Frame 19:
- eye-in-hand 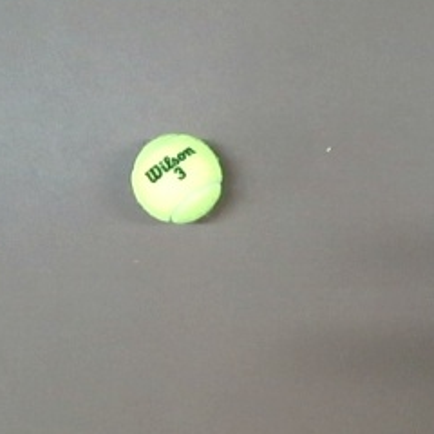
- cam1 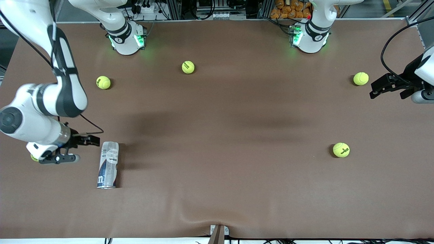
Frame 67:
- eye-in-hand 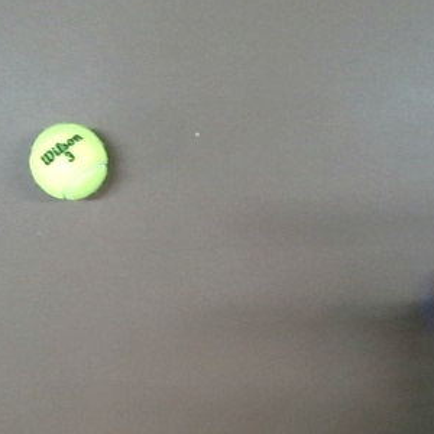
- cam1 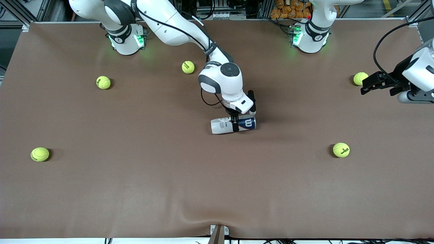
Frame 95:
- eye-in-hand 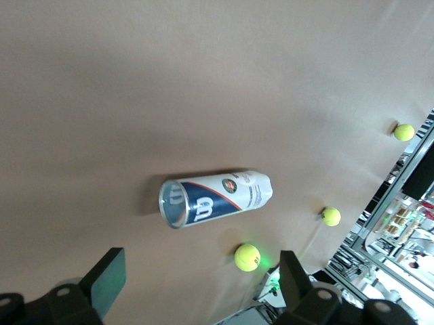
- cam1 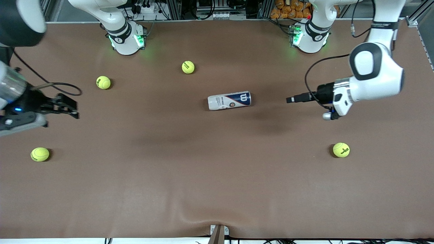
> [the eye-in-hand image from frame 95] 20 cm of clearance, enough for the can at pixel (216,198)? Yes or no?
yes
